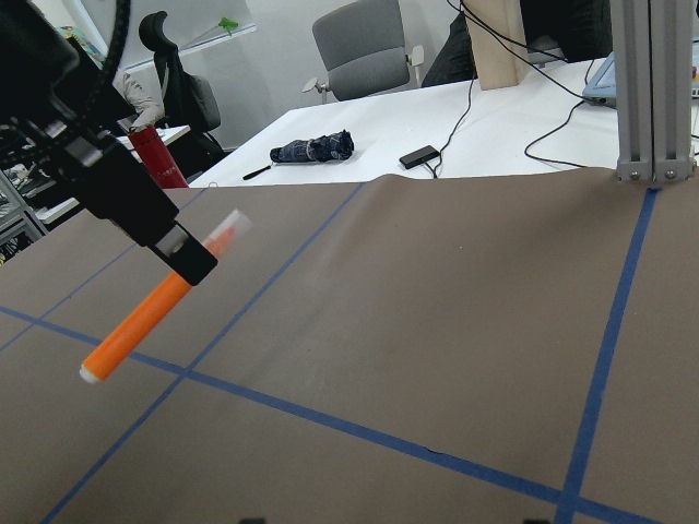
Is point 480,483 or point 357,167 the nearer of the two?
point 480,483

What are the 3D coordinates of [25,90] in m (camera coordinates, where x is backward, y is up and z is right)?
(-0.234, 0.079, -0.151)

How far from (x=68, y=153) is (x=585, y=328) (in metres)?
0.390

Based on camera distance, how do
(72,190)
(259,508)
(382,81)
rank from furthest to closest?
(382,81) → (259,508) → (72,190)

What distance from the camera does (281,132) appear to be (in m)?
1.562

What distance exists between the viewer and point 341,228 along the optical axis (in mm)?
701

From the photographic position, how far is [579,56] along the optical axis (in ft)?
4.353

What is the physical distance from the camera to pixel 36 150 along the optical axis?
24.8 centimetres

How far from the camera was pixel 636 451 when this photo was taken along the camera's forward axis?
32.3 centimetres

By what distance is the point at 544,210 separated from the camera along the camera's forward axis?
0.568m

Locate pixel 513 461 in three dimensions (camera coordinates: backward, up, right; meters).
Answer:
(-0.347, -0.139, 0.113)

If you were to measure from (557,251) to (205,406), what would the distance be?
0.383 metres

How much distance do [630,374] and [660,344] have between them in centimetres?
3.7

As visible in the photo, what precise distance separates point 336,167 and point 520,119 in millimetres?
411

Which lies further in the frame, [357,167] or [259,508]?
[357,167]

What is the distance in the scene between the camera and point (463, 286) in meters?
0.511

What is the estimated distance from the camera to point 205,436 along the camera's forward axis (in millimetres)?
469
